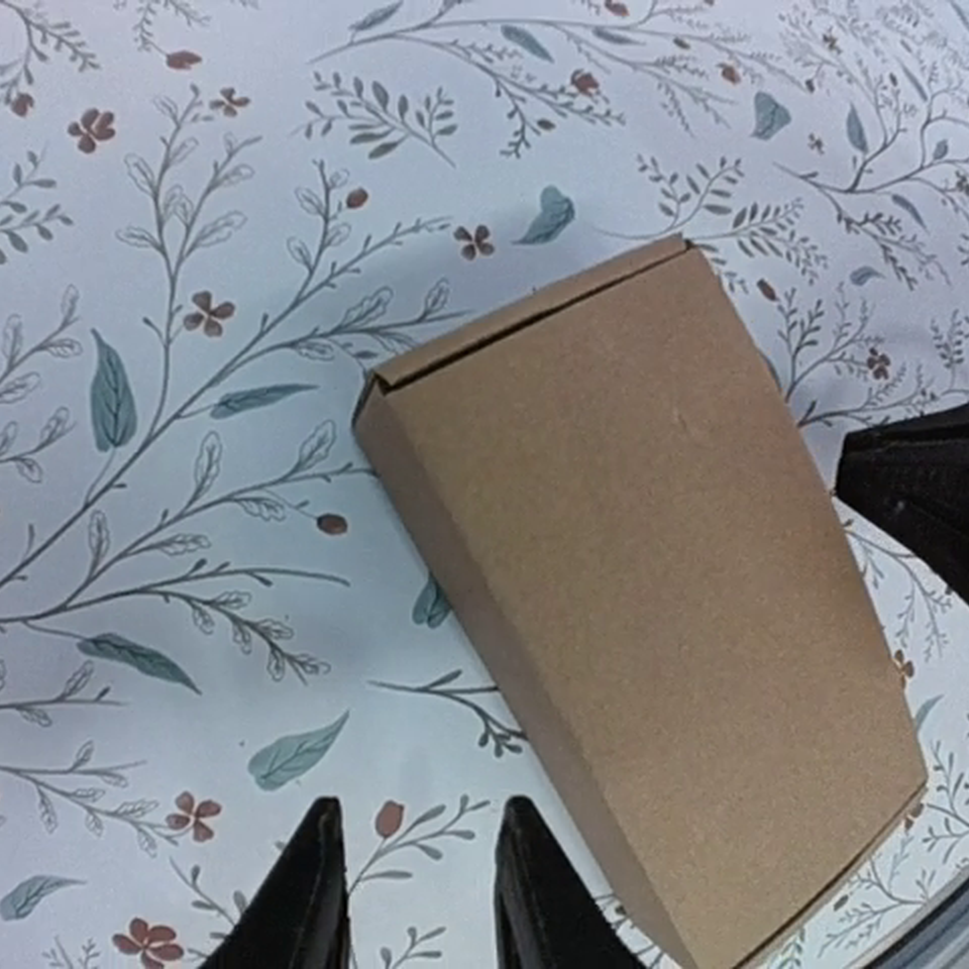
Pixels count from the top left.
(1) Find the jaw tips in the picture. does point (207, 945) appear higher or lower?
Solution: lower
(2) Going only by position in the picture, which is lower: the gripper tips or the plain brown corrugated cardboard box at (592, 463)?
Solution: the gripper tips
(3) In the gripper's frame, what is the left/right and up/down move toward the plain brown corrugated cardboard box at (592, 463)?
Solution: right: 1.4 inches, then up: 1.1 inches
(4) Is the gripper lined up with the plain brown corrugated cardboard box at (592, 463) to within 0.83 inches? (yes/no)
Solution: no
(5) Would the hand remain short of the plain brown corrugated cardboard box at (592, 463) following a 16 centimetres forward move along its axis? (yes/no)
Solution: no
